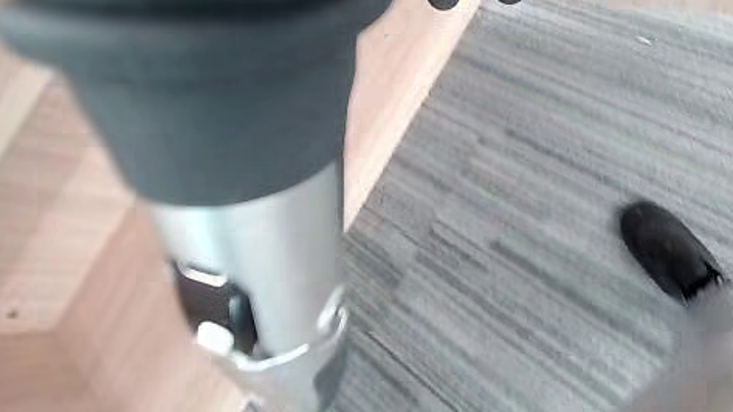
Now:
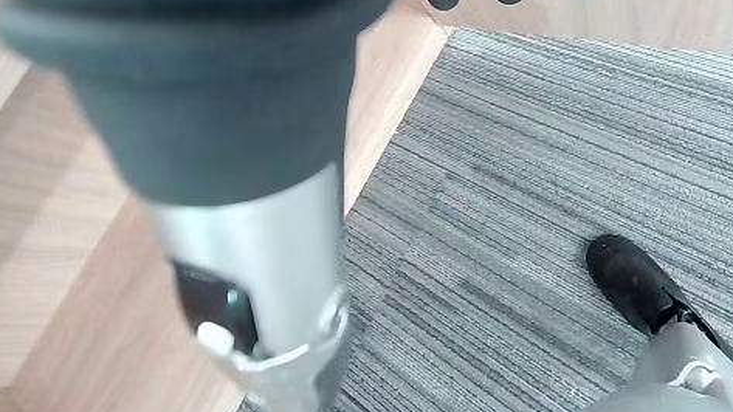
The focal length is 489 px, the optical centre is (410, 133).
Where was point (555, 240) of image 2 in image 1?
[588, 206]
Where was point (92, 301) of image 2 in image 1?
[133, 250]
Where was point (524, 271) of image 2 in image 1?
[556, 234]
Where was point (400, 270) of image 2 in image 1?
[431, 229]
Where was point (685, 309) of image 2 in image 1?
[720, 277]
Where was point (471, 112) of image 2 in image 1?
[505, 77]
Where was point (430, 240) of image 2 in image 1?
[461, 202]
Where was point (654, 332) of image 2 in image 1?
[688, 298]
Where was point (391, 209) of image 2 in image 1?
[423, 171]
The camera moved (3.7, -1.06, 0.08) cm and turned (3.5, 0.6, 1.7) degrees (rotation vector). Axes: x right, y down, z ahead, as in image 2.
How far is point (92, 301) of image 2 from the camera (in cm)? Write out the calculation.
Same point in image 1: (133, 250)
Lens distortion: small
Corrected for the turn = (133, 250) rotated by (-3.5, -0.6, -1.7) degrees = (125, 291)
Shift in x = 125 − 92 = 33 px
Pixels from centre = 125 − 410 = -285 px
Depth = (focal length × move right − pixels from centre × move ahead) / shift = (489 × 3.7 − (-285) × 0.08) / 33 = (1809.3 − (-22.8)) / 33 = 1832.1 / 33 = 55.5 cm
